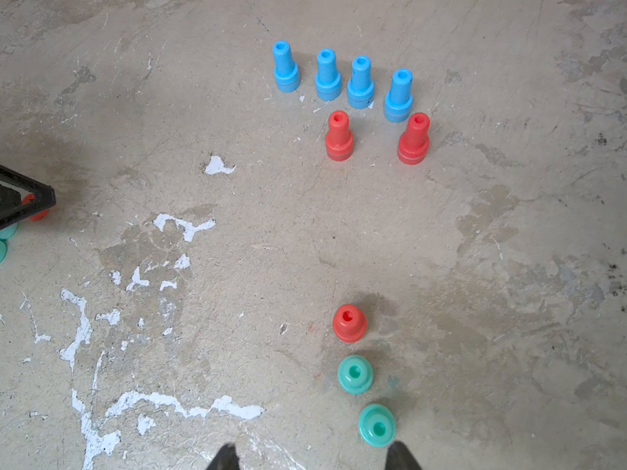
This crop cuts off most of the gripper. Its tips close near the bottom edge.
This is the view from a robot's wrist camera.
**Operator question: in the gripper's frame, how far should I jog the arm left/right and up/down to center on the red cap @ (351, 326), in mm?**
Right by 27 millimetres / down by 39 millimetres.

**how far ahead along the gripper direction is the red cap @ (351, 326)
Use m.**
0.124 metres.

